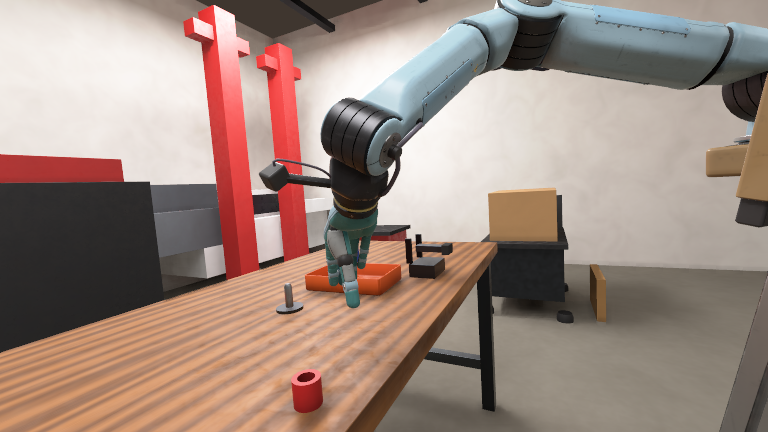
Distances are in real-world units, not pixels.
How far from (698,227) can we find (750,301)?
1205 mm

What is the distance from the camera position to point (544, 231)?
2.68 meters

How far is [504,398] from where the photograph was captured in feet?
5.73

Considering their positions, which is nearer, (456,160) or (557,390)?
(557,390)

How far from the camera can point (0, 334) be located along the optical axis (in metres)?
1.59

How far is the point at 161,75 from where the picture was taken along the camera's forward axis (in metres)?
4.31

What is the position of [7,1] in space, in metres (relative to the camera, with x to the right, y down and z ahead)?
(-3.495, -1.991, 3.090)

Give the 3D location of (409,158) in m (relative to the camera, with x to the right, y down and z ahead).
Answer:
(0.394, -0.889, 5.145)

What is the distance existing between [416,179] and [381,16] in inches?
100.60

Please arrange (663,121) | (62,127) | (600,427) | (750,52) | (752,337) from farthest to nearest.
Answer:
(663,121)
(62,127)
(600,427)
(750,52)
(752,337)

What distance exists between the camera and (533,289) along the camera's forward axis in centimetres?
267.2

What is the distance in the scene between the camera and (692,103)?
142.95 inches

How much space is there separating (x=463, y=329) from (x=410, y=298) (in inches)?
74.77

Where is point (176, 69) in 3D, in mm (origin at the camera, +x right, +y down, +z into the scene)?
(-2797, -1974, 4487)

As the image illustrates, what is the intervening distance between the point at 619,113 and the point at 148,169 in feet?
18.86

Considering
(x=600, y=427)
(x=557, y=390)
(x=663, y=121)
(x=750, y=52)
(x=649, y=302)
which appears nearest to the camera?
(x=750, y=52)

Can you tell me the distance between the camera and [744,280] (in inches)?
129.07

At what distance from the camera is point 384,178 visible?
0.40 meters

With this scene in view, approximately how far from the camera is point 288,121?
4.64m

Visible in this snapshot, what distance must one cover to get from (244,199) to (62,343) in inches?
126.67

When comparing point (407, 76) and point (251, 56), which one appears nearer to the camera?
point (407, 76)

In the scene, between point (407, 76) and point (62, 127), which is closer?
point (407, 76)

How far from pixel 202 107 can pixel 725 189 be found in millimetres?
6547
